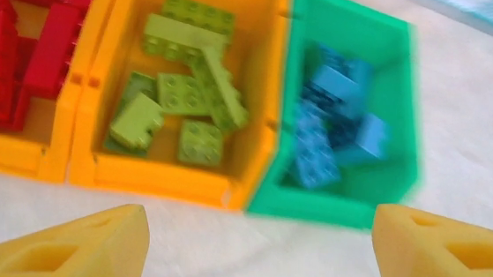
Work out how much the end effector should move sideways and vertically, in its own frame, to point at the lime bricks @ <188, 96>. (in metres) left 0.055; down 0.050
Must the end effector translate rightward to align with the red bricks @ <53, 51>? no
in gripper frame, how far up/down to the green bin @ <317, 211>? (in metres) down 0.127
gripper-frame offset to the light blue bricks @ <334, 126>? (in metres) right 0.069; down 0.093; forward 0.199
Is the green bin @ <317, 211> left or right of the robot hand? right
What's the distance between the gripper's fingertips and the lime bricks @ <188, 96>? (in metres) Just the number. 0.190
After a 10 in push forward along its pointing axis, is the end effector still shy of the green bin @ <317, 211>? no
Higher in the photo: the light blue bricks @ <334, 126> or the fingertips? the light blue bricks @ <334, 126>
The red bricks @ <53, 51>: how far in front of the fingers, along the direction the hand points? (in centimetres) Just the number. 15.8
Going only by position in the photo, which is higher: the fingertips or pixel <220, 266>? the fingertips
